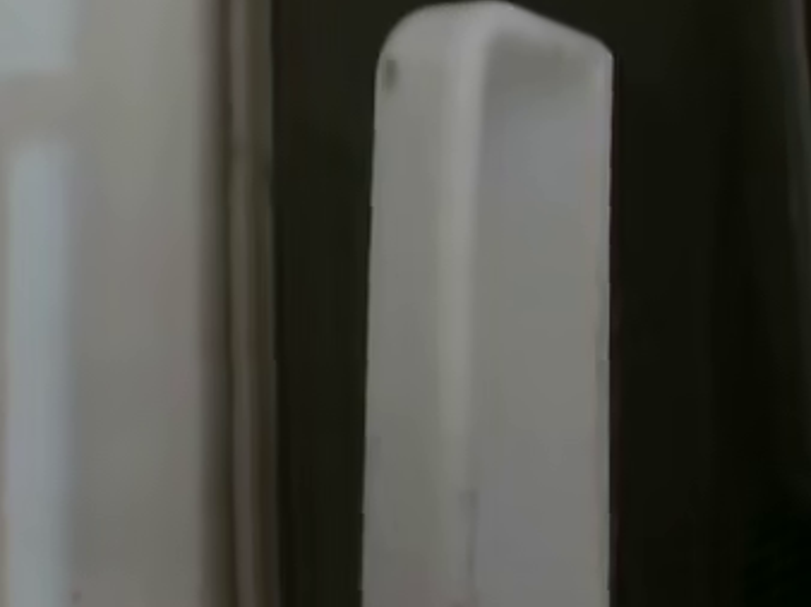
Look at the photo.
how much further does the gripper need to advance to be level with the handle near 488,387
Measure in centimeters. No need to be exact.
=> 3 cm
